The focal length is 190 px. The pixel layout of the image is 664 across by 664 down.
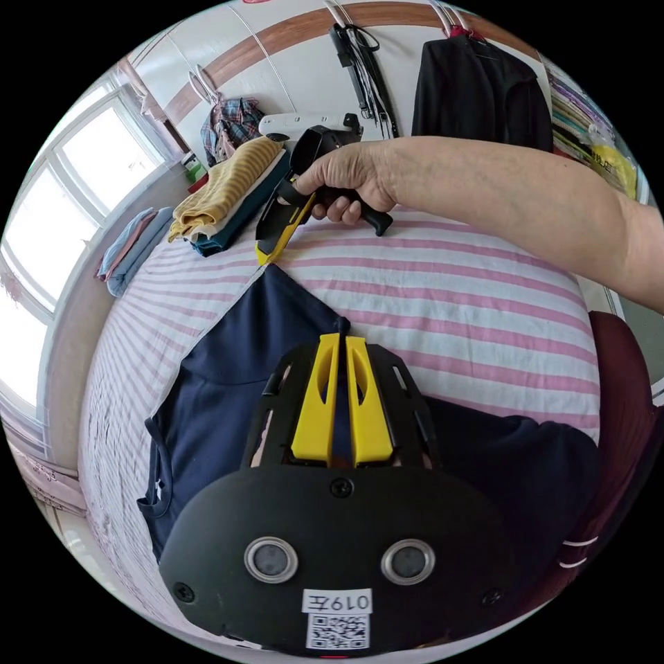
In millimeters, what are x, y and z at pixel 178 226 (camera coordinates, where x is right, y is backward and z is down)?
(-479, -444, -331)

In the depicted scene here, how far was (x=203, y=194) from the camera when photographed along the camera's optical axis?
519mm

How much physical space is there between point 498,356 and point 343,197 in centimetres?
28.0

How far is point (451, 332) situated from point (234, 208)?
0.59 m

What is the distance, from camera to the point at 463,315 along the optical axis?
0.19 meters

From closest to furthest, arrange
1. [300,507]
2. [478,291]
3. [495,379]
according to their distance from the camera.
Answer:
[300,507] < [495,379] < [478,291]

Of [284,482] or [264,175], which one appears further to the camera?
[264,175]

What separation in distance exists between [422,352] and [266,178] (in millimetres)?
661

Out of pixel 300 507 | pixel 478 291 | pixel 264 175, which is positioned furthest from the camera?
pixel 264 175

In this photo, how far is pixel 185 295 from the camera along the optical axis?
1.340 ft

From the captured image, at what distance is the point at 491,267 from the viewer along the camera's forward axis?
19.2 centimetres

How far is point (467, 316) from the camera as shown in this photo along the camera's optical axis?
0.19 m

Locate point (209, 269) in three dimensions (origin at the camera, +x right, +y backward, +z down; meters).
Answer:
(-0.303, -0.414, -0.154)

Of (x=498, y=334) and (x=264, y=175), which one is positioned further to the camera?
(x=264, y=175)

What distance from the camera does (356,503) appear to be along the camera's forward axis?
42 millimetres

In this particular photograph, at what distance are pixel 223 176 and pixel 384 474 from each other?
0.80m

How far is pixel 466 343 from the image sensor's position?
0.577 ft

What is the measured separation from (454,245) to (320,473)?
28.0 cm

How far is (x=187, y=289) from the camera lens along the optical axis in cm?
41.7

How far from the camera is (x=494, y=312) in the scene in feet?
0.59

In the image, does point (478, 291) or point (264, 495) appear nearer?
point (264, 495)

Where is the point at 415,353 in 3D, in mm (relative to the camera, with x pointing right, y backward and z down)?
(84, -185, 21)

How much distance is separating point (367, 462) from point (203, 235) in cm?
62.7
